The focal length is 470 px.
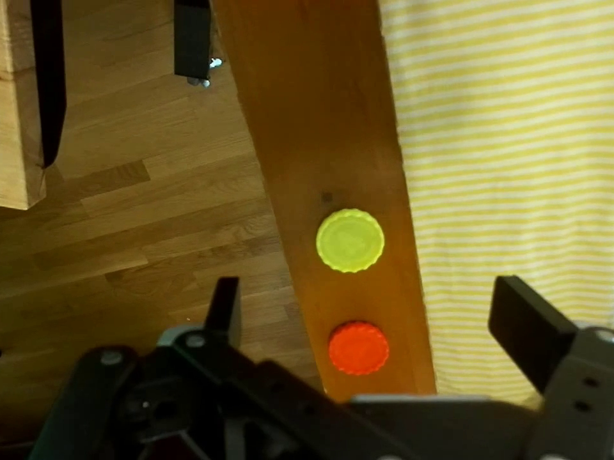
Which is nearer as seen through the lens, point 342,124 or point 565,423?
point 565,423

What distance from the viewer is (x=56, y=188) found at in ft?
3.900

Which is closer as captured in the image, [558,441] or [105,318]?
[558,441]

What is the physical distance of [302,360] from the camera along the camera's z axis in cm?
142.1

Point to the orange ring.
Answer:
(359, 347)

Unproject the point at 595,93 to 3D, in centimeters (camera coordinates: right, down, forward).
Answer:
(17.6, -8.4, 29.8)

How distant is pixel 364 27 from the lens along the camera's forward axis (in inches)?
7.43

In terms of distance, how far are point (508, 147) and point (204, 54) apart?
28.47 inches

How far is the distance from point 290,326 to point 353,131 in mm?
1206

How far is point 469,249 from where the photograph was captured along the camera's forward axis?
34.8 centimetres

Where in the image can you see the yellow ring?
(351,241)

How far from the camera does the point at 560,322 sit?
13.0 cm

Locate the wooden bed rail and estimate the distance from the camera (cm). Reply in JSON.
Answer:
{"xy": [317, 115], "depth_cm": 20.4}

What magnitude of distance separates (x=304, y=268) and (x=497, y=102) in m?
0.168

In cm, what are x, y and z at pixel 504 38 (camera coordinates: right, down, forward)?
(11.7, -11.4, 28.6)

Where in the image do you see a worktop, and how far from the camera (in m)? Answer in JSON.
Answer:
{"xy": [7, 176], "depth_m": 0.343}

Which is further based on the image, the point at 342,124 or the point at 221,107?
the point at 221,107

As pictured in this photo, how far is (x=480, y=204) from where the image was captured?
13.06 inches

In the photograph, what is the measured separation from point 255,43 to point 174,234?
110.4 centimetres

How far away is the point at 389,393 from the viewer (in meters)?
0.277

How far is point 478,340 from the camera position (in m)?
0.380
